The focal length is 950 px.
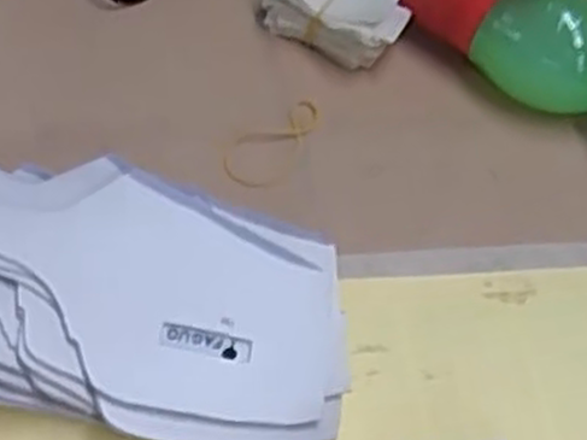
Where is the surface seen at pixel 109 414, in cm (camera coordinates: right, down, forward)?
(-6.5, 6.9, 33.3)

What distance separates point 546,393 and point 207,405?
0.138m

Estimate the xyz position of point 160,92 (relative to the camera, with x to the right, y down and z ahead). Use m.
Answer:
(-0.065, -0.062, 0.458)

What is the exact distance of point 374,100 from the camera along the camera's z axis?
1.510ft

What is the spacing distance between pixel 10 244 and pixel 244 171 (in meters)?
0.114

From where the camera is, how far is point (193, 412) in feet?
1.105

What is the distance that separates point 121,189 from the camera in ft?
1.254

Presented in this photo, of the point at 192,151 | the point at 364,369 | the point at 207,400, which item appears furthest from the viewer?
the point at 192,151

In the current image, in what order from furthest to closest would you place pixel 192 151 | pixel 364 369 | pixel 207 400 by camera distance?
1. pixel 192 151
2. pixel 364 369
3. pixel 207 400

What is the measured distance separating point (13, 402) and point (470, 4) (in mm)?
285

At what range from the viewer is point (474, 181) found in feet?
1.435

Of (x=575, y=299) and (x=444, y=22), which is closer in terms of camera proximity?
(x=575, y=299)

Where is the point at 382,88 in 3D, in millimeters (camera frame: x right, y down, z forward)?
(43, -64, 466)

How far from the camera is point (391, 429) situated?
36.9cm

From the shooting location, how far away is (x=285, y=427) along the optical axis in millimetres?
335

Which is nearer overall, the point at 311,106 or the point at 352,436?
the point at 352,436

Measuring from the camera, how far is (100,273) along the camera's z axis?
0.368 metres

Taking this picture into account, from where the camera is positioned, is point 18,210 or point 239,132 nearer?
point 18,210

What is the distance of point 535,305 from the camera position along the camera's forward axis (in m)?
0.410

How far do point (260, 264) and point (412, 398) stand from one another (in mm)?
79

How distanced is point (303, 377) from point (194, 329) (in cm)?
4.5

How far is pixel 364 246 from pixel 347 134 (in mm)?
60

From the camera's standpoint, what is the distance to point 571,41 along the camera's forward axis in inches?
17.37
